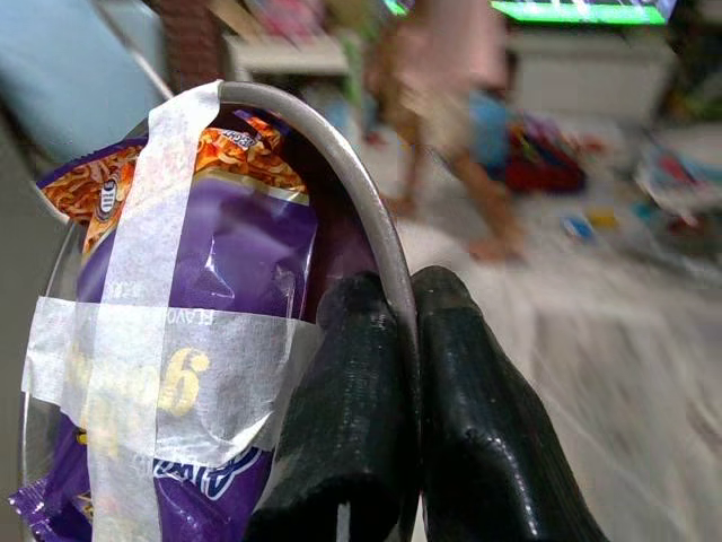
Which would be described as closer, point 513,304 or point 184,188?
point 184,188

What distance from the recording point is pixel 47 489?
0.456ft

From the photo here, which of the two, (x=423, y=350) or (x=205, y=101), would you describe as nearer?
(x=423, y=350)

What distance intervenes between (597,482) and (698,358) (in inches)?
16.15

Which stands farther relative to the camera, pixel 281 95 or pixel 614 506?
pixel 614 506

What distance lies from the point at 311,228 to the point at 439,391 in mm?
63

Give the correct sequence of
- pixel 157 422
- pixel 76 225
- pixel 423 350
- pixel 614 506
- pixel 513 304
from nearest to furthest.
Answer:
pixel 423 350
pixel 157 422
pixel 76 225
pixel 614 506
pixel 513 304

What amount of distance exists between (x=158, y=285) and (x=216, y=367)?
26mm

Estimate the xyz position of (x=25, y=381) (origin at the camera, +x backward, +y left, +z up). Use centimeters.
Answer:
(-15.6, 11.5, -3.9)

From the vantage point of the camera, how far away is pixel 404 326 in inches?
3.16

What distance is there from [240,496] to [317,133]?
0.084 metres

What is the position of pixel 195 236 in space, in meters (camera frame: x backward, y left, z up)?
(-0.110, 0.040, 0.007)

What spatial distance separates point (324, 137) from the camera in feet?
0.346

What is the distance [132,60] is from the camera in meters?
0.883

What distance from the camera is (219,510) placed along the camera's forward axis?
0.101 meters

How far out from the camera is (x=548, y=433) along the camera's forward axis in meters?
0.062

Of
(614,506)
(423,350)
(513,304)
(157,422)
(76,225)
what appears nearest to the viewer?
(423,350)

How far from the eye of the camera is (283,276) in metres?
0.111

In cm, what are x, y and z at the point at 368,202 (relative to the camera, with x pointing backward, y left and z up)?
(-9.5, -0.1, 1.3)

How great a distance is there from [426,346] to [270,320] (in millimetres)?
48

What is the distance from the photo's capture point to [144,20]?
1.025 meters

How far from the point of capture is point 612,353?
40.36 inches

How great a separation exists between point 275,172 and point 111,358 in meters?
0.062
